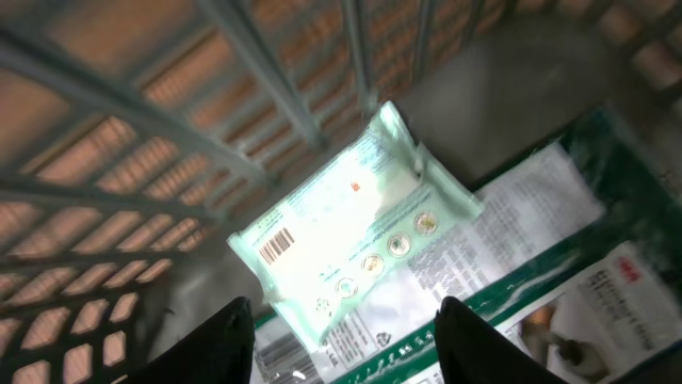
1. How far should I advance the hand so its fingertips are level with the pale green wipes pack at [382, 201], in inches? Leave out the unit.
4.1
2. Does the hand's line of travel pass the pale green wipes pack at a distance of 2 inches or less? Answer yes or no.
yes
